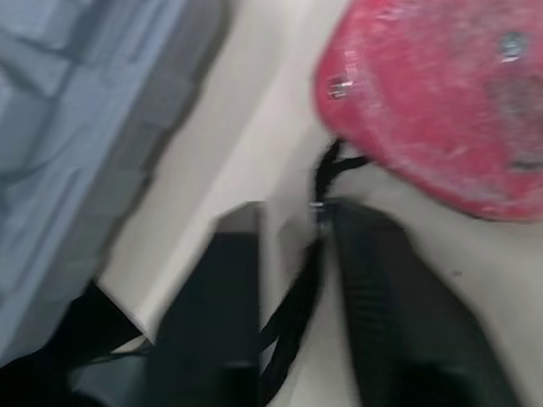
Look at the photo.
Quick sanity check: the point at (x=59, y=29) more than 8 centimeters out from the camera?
yep

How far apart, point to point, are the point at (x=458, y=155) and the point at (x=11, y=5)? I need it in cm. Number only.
12.5

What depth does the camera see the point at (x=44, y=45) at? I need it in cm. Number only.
13.1

